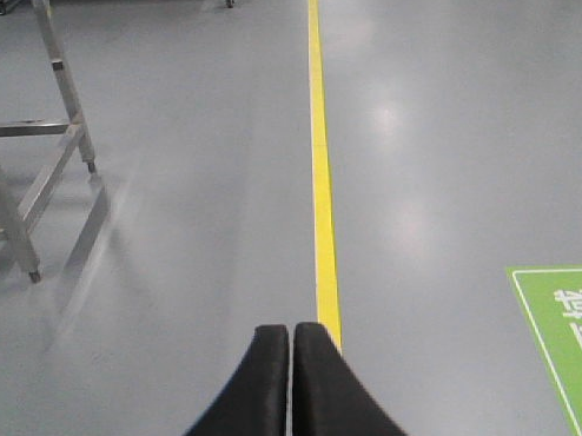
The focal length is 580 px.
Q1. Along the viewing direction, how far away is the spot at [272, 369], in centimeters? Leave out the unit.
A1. 9.5

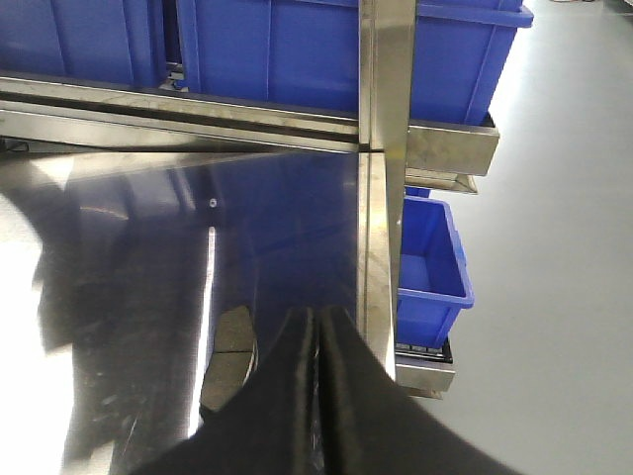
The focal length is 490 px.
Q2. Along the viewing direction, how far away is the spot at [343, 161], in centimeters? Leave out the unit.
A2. 63.1

